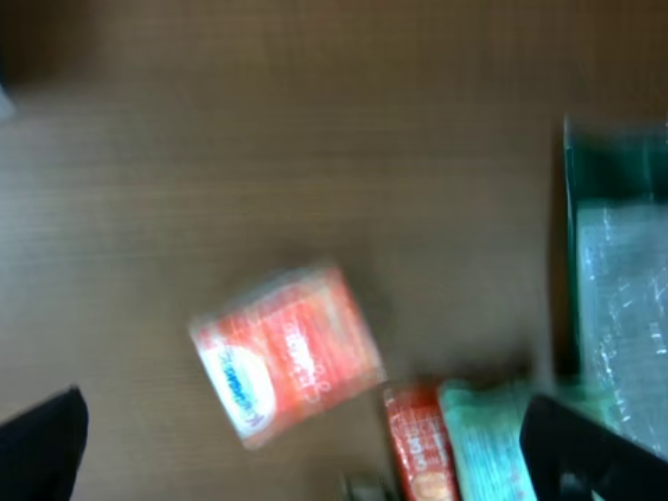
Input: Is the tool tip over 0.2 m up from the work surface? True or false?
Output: false
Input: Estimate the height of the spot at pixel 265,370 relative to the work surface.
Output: 0.026 m
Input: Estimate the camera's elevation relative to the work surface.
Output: 0.222 m
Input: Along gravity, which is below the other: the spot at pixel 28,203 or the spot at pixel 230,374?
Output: the spot at pixel 28,203
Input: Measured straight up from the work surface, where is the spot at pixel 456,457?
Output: 0.021 m
